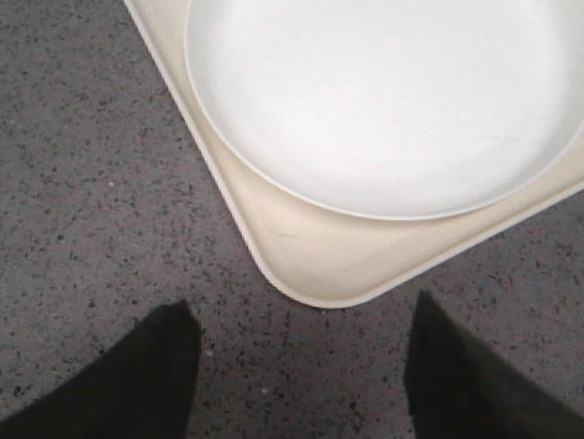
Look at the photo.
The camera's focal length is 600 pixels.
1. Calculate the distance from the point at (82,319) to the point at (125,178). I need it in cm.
It comes to 6 cm.
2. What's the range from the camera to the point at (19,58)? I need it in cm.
Roughly 29 cm from the viewpoint.
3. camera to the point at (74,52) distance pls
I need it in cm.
Estimated at 29 cm.
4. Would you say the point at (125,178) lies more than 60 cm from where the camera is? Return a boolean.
false
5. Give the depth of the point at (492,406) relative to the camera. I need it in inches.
3 in from the camera.
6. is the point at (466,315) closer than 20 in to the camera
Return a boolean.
true
